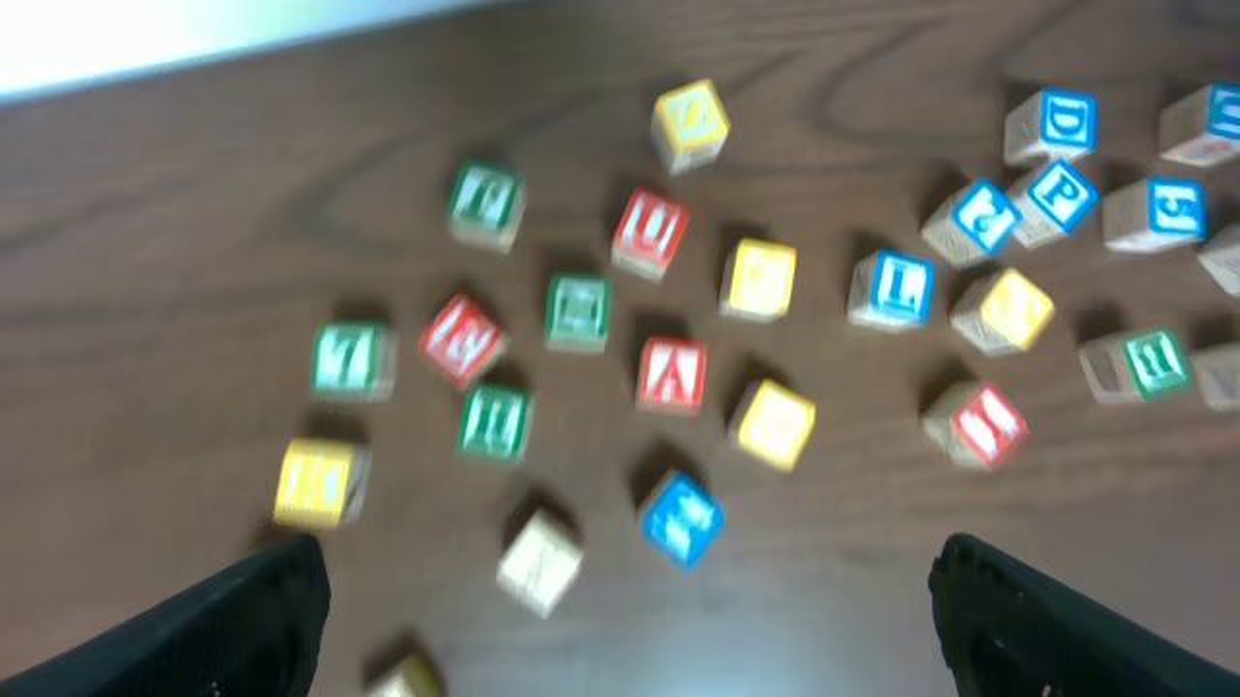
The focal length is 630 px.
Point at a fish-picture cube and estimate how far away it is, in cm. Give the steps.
Position in the image: (690, 126)
Endpoints: (653, 140), (725, 114)
Span in pixels = sqrt((725 - 653)**2 + (140 - 114)**2) = 77 px
Actual span ~ 4.0 cm
Distance = focal length * actual span / span in pixels = 630 * 4.0 / 77 = 32.7 cm
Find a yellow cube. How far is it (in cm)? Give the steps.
Position in the image: (772, 423)
Endpoints: (741, 408), (806, 440)
Span in pixels = sqrt((806 - 741)**2 + (440 - 408)**2) = 72 px
Actual span ~ 3.5 cm
Distance = focal length * actual span / span in pixels = 630 * 3.5 / 72 = 30.6 cm
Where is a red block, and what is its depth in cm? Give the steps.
Position in the image: (673, 359)
Endpoints: (668, 408), (677, 341)
Span in pixels = sqrt((677 - 668)**2 + (408 - 341)**2) = 68 px
Actual span ~ 3.3 cm
Distance = focal length * actual span / span in pixels = 630 * 3.3 / 68 = 30.6 cm
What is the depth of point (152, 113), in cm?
33.6
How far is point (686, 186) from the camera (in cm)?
34.7
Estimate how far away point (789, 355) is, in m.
0.34
